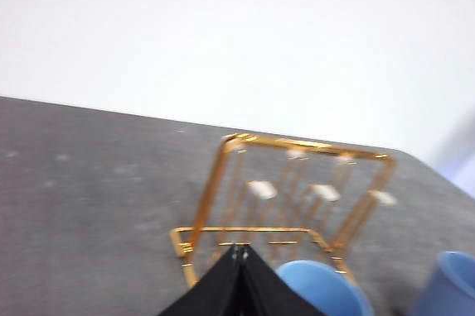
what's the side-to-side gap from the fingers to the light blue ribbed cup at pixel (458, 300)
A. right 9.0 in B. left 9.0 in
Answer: A. right 9.0 in
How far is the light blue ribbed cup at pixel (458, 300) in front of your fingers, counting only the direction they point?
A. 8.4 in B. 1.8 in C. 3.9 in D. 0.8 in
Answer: A. 8.4 in
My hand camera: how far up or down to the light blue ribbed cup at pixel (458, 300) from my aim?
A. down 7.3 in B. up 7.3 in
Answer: A. down 7.3 in
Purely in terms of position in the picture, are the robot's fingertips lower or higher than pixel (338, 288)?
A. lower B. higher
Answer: B. higher
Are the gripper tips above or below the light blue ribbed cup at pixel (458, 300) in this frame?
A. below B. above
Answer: B. above
